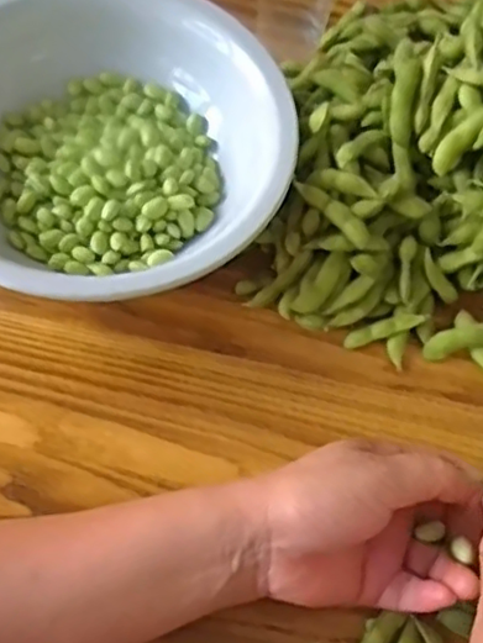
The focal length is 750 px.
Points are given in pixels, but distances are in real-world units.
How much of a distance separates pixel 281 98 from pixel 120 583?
28.1 centimetres

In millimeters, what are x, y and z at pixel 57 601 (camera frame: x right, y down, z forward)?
(-80, 121, 308)

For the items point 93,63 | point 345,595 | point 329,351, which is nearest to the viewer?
point 345,595

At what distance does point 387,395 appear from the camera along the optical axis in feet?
1.438

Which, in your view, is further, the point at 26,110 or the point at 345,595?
the point at 26,110

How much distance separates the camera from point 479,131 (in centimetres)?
42.9

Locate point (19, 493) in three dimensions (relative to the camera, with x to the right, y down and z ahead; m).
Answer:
(-0.120, 0.093, 0.390)

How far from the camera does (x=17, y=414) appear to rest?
0.406 meters

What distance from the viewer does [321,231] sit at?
44.3 cm

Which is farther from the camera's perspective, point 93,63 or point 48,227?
point 93,63

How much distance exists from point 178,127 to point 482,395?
251 mm

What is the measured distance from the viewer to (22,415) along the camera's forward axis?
40.6 cm

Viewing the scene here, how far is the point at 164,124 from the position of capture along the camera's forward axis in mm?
493

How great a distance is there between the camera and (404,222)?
460 millimetres

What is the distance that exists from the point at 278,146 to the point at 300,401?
0.476 ft

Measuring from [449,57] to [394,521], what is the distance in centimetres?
27.5

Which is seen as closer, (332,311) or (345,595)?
(345,595)

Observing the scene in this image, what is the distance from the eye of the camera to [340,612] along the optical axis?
37.6 cm

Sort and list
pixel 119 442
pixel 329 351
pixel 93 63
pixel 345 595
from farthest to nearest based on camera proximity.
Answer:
pixel 93 63 → pixel 329 351 → pixel 119 442 → pixel 345 595

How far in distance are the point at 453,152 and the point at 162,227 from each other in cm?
16.9

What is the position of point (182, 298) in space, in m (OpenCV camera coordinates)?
(-0.036, -0.014, 0.452)

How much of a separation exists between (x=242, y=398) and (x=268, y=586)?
0.126 metres

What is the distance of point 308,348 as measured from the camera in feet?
1.468
